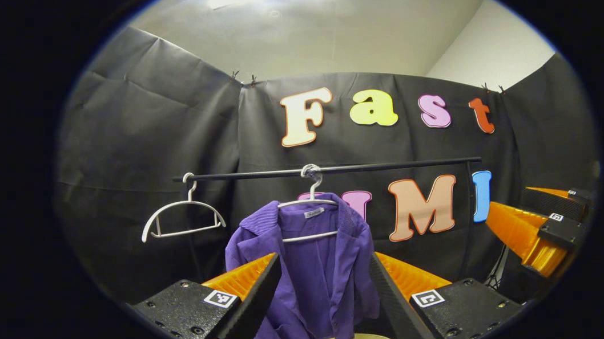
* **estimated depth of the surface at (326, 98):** 817 millimeters.
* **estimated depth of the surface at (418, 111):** 703 millimeters.
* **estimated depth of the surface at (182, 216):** 518 millimeters.
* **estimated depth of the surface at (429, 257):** 542 millimeters.
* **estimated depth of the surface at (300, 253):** 368 millimeters.
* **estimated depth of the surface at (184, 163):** 577 millimeters.
